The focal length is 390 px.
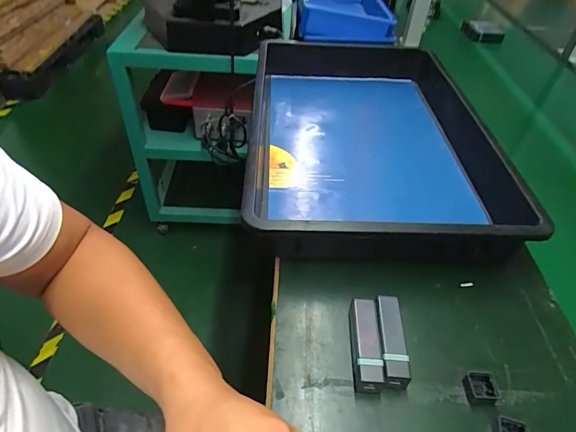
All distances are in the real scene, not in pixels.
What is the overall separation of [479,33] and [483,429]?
3.627 feet

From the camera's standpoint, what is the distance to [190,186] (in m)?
1.51

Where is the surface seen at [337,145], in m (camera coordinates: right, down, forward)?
(0.086, -0.122, 0.677)

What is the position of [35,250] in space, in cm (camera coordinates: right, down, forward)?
(-20.7, 2.8, 32.0)

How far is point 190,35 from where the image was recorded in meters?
1.02

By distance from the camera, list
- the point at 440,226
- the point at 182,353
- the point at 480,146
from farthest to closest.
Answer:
the point at 480,146
the point at 440,226
the point at 182,353

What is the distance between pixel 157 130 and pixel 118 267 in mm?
1032

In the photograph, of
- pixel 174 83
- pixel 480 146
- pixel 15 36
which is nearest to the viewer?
pixel 480 146

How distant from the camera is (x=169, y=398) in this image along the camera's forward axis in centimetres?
27.5

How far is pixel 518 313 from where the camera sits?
0.44 meters

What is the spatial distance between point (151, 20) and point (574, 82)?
1101 mm

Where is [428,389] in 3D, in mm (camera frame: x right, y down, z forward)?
(138, 171, 384)

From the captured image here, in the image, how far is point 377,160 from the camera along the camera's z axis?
65.6 centimetres

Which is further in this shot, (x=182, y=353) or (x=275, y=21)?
(x=275, y=21)

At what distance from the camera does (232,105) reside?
3.603 feet

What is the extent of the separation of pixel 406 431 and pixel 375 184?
353 millimetres

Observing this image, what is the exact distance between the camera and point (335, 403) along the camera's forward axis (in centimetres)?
36.9

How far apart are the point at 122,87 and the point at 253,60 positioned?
380 mm

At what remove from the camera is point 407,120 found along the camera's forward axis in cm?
73.6

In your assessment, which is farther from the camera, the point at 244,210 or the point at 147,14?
the point at 147,14

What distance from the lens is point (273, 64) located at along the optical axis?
0.84m

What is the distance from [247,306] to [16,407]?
1126mm

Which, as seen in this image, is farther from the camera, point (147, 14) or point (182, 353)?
point (147, 14)
